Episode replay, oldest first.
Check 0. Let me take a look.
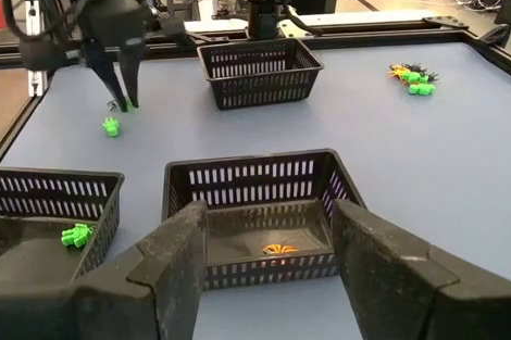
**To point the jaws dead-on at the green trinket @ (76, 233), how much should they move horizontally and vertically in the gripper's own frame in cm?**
left by 15.0 cm, down by 11.1 cm

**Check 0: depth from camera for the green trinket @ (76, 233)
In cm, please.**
about 30.9 cm

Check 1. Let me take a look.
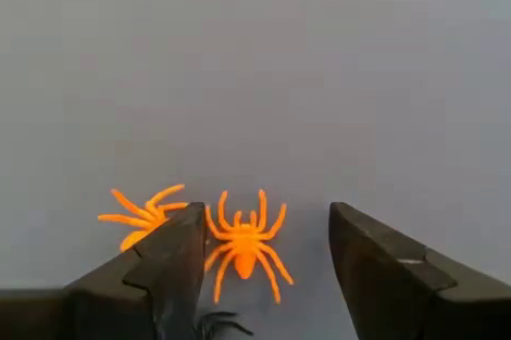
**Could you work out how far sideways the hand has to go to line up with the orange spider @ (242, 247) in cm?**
left by 0.8 cm

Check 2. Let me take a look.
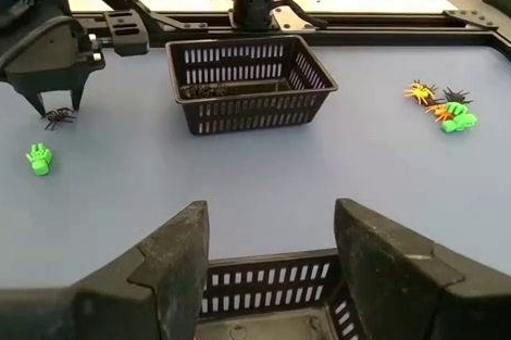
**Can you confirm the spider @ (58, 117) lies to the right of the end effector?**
no

